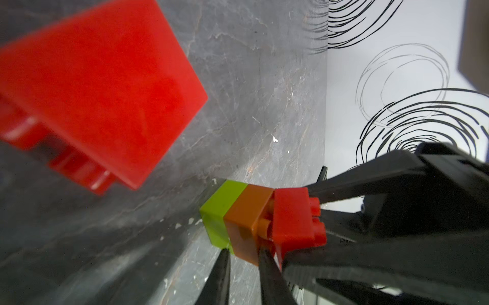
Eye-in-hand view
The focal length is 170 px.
Input: Give me the in-plane correction for aiming the gripper at the lime brick at pixel (x=222, y=208). (in inches) Return JSON. Positive means right and up.
Output: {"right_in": -0.5, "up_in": 0.6}
